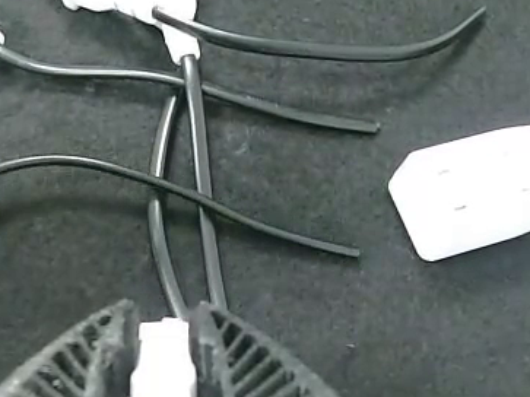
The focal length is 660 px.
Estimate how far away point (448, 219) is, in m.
0.186
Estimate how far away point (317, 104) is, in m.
0.221
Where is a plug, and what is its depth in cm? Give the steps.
Pixel: (158, 394)
Endpoints: (131, 381), (192, 393)
Size in pixels = √((192 − 131)² + (393 − 381)²) = 62 px
Actual size ≈ 1.1 cm
Depth = focal length × actual size / size in pixels = 660 × 1.1 / 62 = 11.7 cm
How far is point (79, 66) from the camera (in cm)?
22.2
